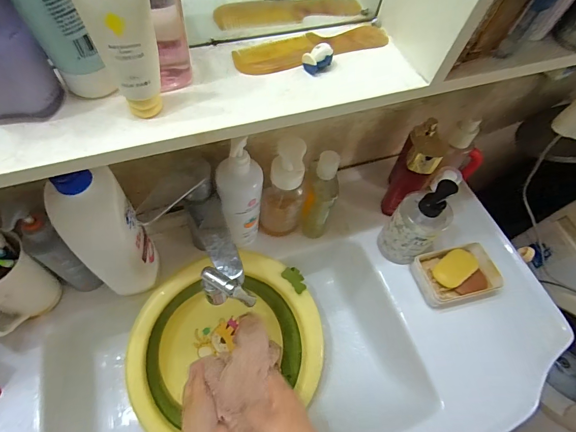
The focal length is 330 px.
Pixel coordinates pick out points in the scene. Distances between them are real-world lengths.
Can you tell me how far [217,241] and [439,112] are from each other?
0.419 meters

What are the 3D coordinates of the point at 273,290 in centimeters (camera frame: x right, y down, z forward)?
(-2.6, 12.4, 54.7)

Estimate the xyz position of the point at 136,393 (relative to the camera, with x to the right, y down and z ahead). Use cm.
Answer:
(-20.3, 23.6, 42.8)

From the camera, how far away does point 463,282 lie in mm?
524

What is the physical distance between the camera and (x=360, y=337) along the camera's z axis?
1.973 feet

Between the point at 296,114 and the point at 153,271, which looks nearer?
the point at 296,114

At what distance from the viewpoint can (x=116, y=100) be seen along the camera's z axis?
0.267 m

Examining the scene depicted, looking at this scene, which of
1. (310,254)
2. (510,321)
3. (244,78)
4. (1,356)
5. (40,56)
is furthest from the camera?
(310,254)

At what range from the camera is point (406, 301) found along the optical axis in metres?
0.540

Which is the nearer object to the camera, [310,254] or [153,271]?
[153,271]

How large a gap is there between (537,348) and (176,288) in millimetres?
555

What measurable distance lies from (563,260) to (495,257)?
36.5 cm

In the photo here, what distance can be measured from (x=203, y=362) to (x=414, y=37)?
476 mm

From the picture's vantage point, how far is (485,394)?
1.593 ft

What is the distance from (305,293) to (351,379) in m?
0.167

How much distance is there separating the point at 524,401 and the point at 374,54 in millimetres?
504

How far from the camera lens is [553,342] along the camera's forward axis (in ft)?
1.732

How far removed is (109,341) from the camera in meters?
0.573

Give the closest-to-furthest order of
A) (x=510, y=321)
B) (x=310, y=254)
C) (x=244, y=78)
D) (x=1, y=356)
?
1. (x=244, y=78)
2. (x=1, y=356)
3. (x=510, y=321)
4. (x=310, y=254)

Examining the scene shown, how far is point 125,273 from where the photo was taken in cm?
39.2

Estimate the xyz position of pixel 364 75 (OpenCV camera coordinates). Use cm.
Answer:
(7.0, -13.0, 31.1)

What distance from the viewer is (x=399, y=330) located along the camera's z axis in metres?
0.533
